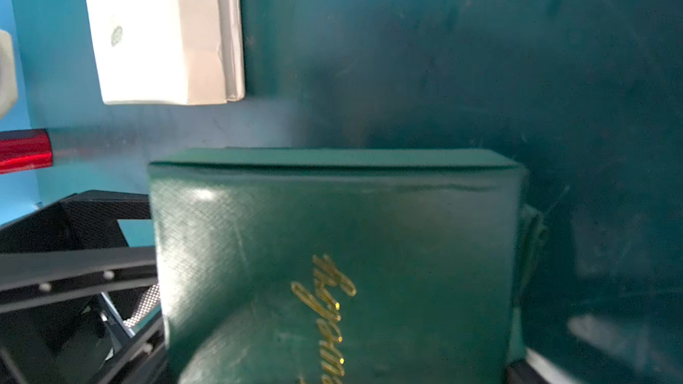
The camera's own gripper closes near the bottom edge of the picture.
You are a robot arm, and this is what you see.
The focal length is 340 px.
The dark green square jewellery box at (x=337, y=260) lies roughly 1.6 in from the fingertips.
